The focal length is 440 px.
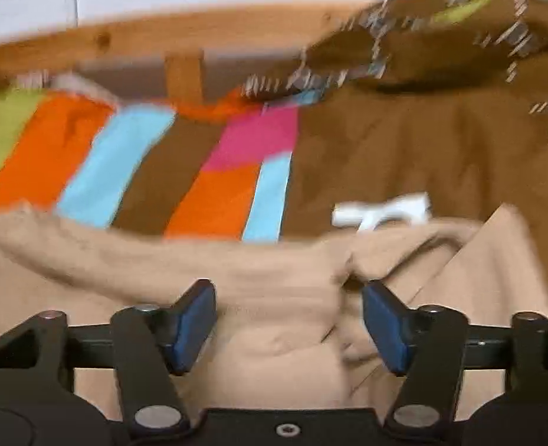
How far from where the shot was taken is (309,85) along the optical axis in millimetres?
462

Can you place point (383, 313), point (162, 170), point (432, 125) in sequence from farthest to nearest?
point (162, 170), point (432, 125), point (383, 313)

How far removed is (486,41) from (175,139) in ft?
1.06

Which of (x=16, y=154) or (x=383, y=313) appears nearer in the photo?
(x=383, y=313)

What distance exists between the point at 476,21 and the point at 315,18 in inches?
7.64

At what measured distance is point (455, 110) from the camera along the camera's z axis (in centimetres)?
33.8

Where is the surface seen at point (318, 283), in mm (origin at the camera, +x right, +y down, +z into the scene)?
(21, 29, 208)

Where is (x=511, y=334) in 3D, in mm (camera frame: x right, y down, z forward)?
(50, 25, 82)

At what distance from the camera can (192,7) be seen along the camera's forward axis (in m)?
0.49

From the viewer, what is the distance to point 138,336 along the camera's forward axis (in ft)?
0.28

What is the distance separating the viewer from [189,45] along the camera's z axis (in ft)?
1.62

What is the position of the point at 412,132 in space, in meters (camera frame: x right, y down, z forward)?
(0.115, -0.074, 0.345)

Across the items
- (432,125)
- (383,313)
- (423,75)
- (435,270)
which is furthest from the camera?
(423,75)

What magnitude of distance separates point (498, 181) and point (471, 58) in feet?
0.43

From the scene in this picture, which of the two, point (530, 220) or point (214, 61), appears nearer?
point (530, 220)

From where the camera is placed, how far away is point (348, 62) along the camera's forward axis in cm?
43.8

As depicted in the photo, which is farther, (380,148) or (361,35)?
(361,35)

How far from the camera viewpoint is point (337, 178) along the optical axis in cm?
34.3

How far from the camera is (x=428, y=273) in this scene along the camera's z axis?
0.791 feet

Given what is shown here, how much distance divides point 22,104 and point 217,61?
9.82 inches

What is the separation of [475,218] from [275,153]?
0.617ft

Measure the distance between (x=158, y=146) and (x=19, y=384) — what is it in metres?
0.40

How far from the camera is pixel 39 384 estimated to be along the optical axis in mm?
62
